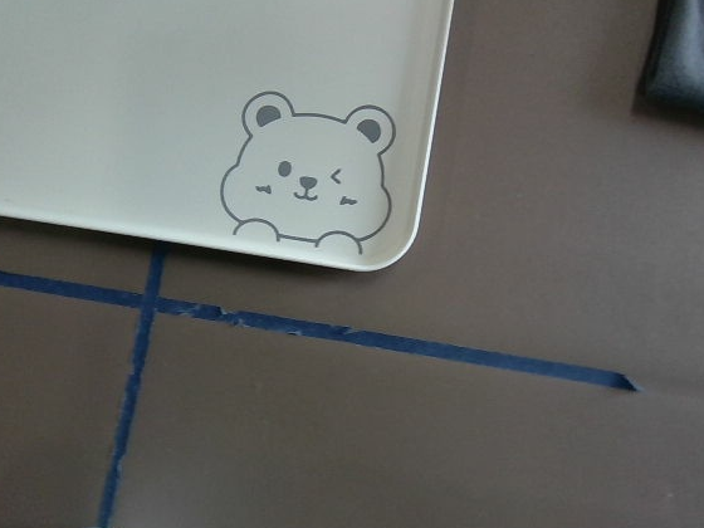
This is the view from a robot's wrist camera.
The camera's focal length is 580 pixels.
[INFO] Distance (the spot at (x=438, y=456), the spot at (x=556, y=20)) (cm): 29.7
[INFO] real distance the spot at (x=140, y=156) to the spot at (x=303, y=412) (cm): 20.1
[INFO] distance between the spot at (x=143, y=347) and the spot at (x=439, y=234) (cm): 20.7
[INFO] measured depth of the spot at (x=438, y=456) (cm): 36.8
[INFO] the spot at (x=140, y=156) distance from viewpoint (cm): 38.8
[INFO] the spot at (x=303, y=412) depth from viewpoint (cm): 37.3
